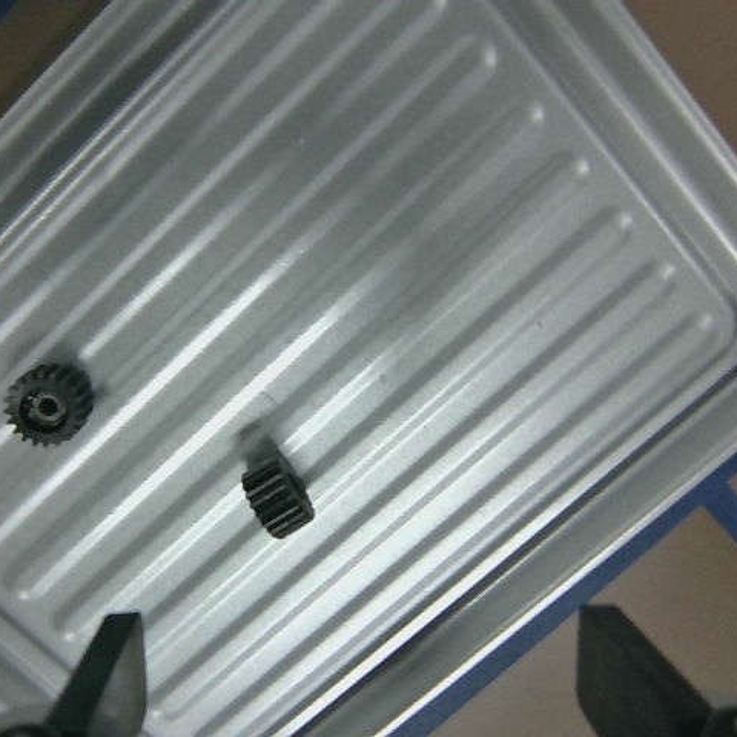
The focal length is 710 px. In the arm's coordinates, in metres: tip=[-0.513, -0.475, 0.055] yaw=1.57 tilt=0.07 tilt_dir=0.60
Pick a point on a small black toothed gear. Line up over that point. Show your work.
Small black toothed gear: pixel (49, 399)
Where the gripper would land: (336, 529)
Offset right in the image ≈ -0.078 m
Offset up in the image ≈ 0.044 m
Image right, in the arm's axes = (cos(yaw), sin(yaw)) = (cos(1.57), sin(1.57)) = (0.001, 1.000)
Image up, in the arm's axes = (-sin(yaw), cos(yaw)) = (-1.000, 0.001)
Move = offset right × image right + offset up × image up = -0.078 × (0.001, 1.000) + 0.044 × (-1.000, 0.001) = (-0.044, -0.078) m
Goal = tip + move = (-0.513, -0.475) + (-0.044, -0.078) = (-0.557, -0.553) m
Distance to move = √((-0.044)² + (-0.078)²) = 0.090 m
Lined up to begin with (within 0.02 m)? 0.090 ≥ 0.02, so no
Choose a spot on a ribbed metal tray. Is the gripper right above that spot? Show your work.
Ribbed metal tray: pixel (446, 241)
Where the gripper would land: (336, 529)
Offset right in the image ≈ 0.032 m
Offset up in the image ≈ 0.084 m
Image right, in the arm's axes = (cos(yaw), sin(yaw)) = (cos(1.57), sin(1.57)) = (0.001, 1.000)
Image up, in the arm's axes = (-sin(yaw), cos(yaw)) = (-1.000, 0.001)
Move = offset right × image right + offset up × image up = 0.032 × (0.001, 1.000) + 0.084 × (-1.000, 0.001) = (-0.084, 0.032) m
Goal = tip + move = (-0.513, -0.475) + (-0.084, 0.032) = (-0.597, -0.443) m
Distance to move = √((-0.084)² + 0.032²) = 0.090 m
Lined up (within 0.02 m)? 0.090 ≥ 0.02, so no
